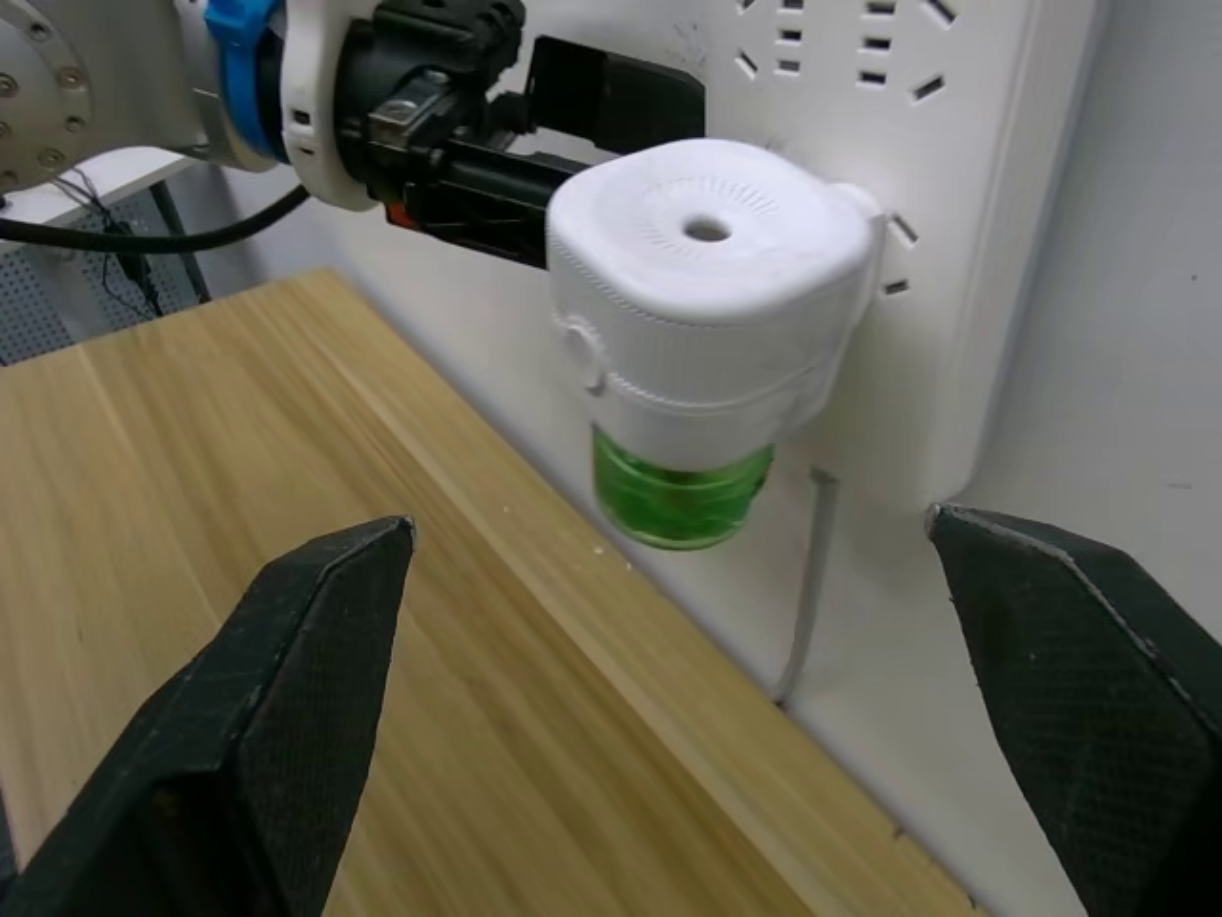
Could a parallel gripper set to 4 centimetres close around the small white cap near 711,266?
(1) Yes
(2) No
Answer:
2
checking depth order, the green liquid bottle near 676,511 or the small white cap near 711,266 nearer the camera?
(1) the small white cap
(2) the green liquid bottle
Answer:
1
Length of the straight line joining the green liquid bottle near 676,511 and the small white cap near 711,266?
(1) 19 centimetres
(2) 11 centimetres
(3) 3 centimetres
(4) 6 centimetres
Answer:
4
